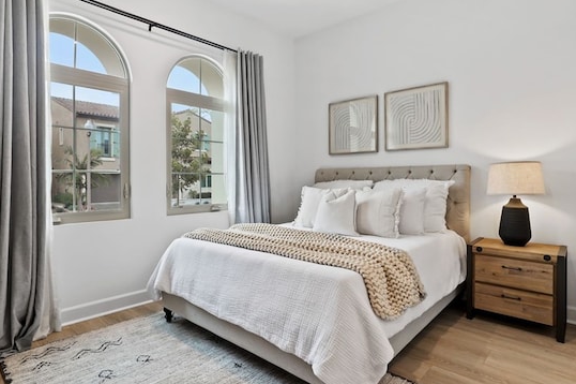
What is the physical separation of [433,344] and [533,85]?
2169 mm

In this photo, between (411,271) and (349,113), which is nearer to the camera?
(411,271)

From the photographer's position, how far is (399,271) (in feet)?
6.45

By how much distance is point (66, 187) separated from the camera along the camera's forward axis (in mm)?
2581

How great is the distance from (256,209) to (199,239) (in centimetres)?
132

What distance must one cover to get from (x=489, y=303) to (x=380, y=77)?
2.33 m

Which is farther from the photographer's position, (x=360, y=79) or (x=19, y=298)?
(x=360, y=79)

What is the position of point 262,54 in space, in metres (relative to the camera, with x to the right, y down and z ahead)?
(-0.30, -1.64, 4.01)

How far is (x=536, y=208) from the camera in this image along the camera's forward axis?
2834 mm

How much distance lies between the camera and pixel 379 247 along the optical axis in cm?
212

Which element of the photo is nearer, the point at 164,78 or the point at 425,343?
the point at 425,343

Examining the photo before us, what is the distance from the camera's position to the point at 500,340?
2405mm

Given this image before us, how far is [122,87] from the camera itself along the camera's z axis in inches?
111

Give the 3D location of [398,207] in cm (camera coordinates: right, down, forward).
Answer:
(86, 12, 273)

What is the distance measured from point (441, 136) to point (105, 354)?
321cm

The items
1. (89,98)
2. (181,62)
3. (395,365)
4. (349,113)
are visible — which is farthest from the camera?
(349,113)

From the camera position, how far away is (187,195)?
3.39 m

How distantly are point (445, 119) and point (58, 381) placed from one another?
349cm

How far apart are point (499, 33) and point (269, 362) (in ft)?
10.3

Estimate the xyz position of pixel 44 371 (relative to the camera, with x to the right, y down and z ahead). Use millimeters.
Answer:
(-1388, 1019, 1897)

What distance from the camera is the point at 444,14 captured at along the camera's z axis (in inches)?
127

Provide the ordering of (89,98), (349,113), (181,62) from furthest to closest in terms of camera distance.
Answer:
(349,113), (181,62), (89,98)

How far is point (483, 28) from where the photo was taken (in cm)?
303
